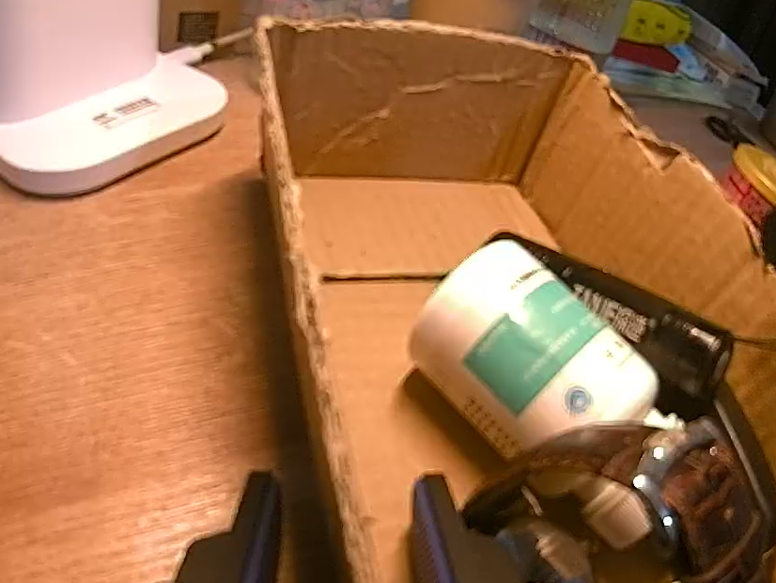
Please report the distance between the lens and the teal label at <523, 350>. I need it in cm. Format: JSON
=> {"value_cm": 12.4}
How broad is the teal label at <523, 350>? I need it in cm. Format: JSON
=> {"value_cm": 1.7}
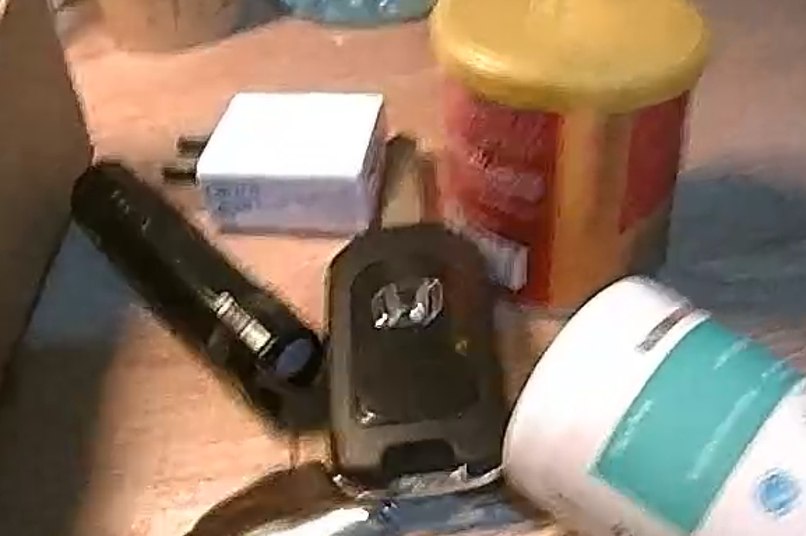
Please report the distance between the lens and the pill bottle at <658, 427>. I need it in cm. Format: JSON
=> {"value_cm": 12.0}
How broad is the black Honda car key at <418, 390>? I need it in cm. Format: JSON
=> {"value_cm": 3.2}
